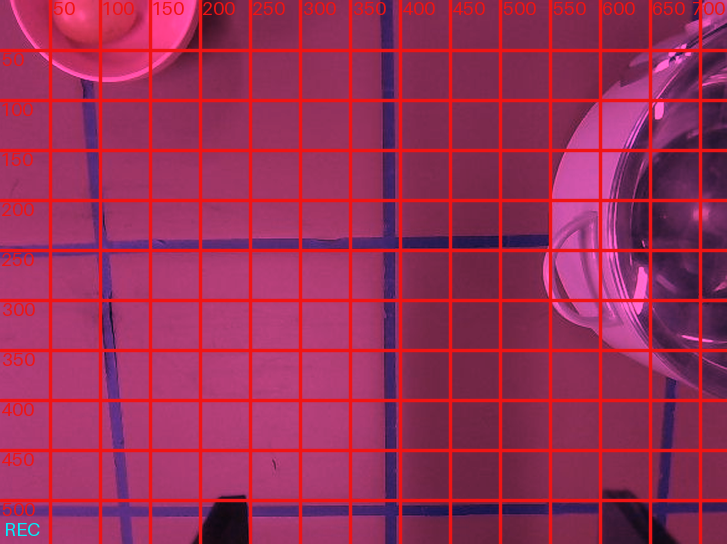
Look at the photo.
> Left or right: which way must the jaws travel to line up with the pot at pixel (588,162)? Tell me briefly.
Looks like right.
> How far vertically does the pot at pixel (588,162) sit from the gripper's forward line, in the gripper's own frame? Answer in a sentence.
Move 12.4 centimeters up.
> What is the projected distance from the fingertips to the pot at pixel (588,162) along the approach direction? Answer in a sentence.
It's 22.7 centimeters.
